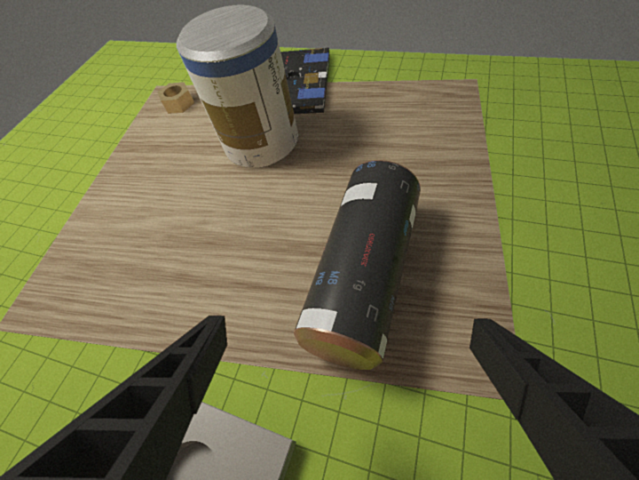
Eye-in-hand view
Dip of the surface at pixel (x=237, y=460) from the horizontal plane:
0°
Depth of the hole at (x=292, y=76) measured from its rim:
0.5cm
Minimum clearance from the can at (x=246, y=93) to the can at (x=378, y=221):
8.2cm
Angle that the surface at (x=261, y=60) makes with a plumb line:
0°
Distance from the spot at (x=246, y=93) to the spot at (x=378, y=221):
14.2cm
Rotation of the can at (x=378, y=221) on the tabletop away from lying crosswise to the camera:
72°
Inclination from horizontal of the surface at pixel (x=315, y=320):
26°
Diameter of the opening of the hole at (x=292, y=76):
1.8cm
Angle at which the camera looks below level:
56°
